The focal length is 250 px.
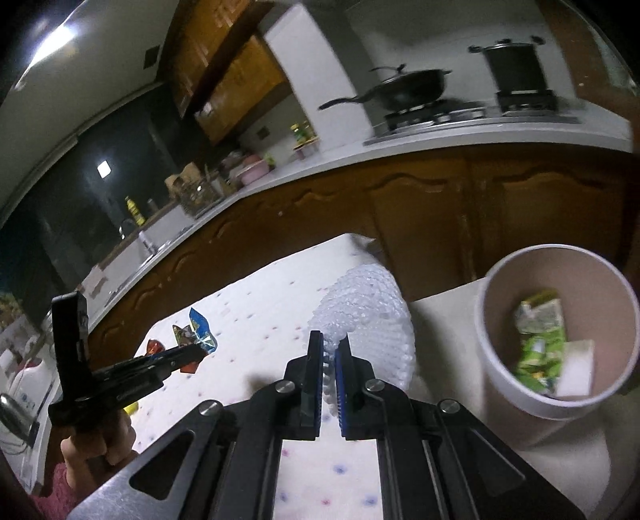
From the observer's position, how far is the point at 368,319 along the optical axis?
138mm

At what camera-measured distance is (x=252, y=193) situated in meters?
1.376

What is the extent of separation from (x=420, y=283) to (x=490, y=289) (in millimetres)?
737

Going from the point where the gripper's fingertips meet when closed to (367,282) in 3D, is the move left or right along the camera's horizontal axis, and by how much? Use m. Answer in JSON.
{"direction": "right", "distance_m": 0.027}

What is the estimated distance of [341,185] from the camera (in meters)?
0.877

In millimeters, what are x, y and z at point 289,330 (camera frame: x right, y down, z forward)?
(-50, 82, 349)

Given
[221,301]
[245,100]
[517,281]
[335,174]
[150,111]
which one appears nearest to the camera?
[517,281]

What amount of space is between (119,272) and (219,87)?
1573mm

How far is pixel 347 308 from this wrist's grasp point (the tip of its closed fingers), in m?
0.026

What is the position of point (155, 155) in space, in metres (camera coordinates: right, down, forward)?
(-1.491, -1.047, 1.599)

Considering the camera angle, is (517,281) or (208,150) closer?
(517,281)

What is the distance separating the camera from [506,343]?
0.820 feet

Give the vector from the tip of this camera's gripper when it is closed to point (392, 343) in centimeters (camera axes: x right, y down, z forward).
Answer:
(3.7, 0.2, 0.1)

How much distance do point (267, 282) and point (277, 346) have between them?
0.194m

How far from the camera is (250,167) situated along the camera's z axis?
1821mm

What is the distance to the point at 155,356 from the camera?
21.0 cm

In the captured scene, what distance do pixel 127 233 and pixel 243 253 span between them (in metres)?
1.021

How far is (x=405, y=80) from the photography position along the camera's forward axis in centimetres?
60.1

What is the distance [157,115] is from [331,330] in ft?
8.397

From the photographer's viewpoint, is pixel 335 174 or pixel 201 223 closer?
pixel 335 174

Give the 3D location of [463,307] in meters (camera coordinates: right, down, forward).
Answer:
(0.313, 0.077, 0.491)

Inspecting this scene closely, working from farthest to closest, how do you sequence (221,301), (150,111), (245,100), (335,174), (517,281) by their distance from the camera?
(150,111), (245,100), (335,174), (221,301), (517,281)

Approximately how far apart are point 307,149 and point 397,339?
142.7cm

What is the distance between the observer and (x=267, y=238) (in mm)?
1581

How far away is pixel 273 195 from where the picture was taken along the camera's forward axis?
1.237m

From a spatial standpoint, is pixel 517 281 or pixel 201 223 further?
pixel 201 223

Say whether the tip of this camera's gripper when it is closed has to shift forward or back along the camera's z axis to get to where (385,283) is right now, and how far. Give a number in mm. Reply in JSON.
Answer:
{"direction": "forward", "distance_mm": 28}
